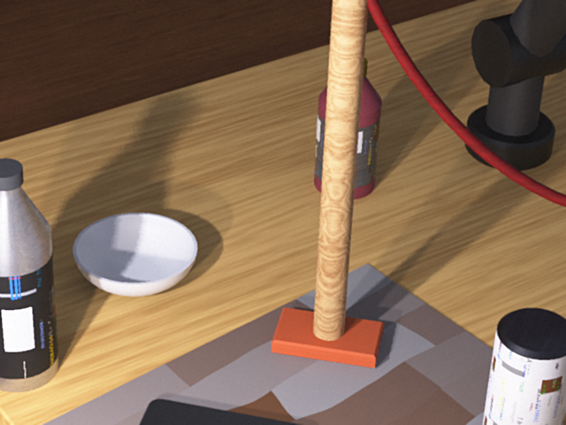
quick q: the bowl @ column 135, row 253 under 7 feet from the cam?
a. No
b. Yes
b

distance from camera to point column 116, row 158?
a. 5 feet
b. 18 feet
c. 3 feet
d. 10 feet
a

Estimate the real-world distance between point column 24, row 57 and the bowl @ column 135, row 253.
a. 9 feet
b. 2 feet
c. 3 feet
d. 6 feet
d

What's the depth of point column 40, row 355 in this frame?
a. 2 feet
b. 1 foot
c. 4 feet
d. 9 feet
c

